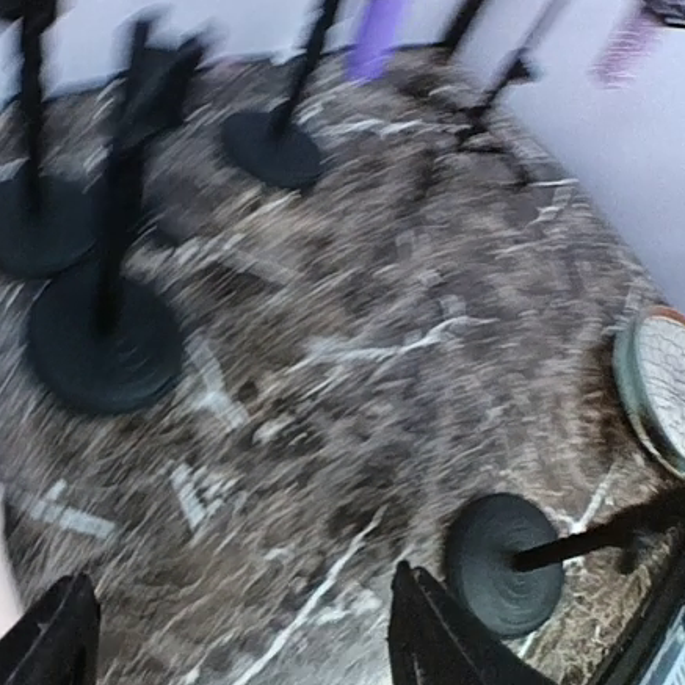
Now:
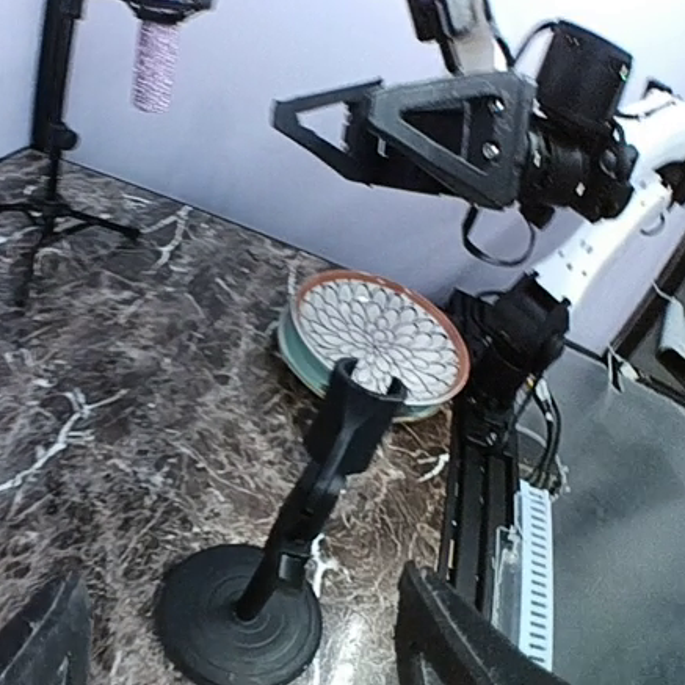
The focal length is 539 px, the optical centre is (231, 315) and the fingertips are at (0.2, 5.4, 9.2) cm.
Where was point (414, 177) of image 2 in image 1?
out of view
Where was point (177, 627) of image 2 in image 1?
[466, 548]
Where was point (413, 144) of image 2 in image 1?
out of view
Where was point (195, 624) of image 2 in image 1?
[477, 552]
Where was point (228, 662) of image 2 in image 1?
[489, 596]
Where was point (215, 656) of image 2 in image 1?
[482, 586]
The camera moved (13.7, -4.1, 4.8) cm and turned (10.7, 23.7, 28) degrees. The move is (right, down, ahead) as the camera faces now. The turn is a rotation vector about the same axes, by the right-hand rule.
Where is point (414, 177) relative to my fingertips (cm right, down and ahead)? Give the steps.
Match in image 1: out of view, so can't triangulate
Depth: about 29.5 cm
Right of the camera: about 10.7 cm
Down from the camera: about -8.0 cm
From the fingertips = (right, down, depth) - fingertips = (10.7, -8.0, 29.5) - (0.2, 5.4, 9.2) = (10.5, -13.4, 20.3) cm
Would closing now pinch that exact spot? no
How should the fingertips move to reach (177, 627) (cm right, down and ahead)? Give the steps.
Match in image 1: (466, 548)
Lens distortion: too large to triangulate
Depth: about 30.9 cm
Right of the camera: about -3.5 cm
Down from the camera: about 20.3 cm
From the fingertips = (right, down, depth) - fingertips = (-3.5, 20.3, 30.9) - (0.2, 5.4, 9.2) = (-3.7, 14.9, 21.7) cm
Would closing now pinch that exact spot? no
